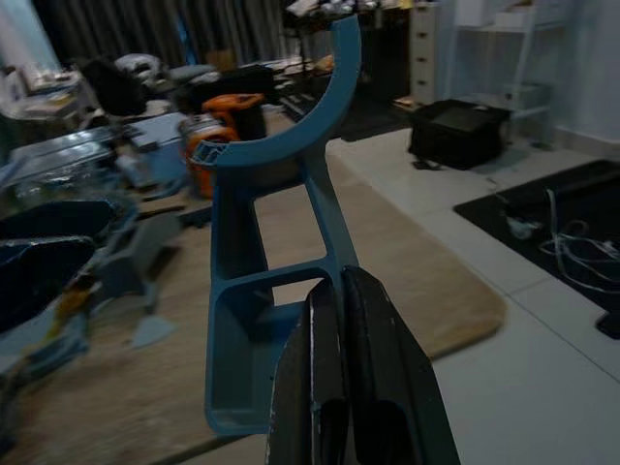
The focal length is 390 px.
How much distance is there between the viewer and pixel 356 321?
0.081 m

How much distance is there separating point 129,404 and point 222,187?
18.2 cm

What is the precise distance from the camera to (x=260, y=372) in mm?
117

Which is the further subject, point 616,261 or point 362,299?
point 616,261

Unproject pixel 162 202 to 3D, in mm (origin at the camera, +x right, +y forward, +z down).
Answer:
(-179, 482, -27)

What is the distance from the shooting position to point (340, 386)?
67mm

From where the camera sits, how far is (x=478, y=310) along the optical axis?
0.267 meters

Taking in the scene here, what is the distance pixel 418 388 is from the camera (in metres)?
0.069

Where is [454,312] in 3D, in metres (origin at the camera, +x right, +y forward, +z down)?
(0.100, 0.268, 0.060)

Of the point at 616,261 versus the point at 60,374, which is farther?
the point at 616,261

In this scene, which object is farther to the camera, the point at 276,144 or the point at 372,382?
the point at 276,144

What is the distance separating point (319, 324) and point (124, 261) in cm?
29.0

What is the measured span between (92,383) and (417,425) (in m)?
0.258

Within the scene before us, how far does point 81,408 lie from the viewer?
0.782 feet

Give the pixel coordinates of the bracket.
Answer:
(277, 204)

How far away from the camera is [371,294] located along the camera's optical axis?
88 mm

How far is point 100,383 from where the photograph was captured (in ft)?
0.833

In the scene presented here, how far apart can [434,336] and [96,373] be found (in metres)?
0.224
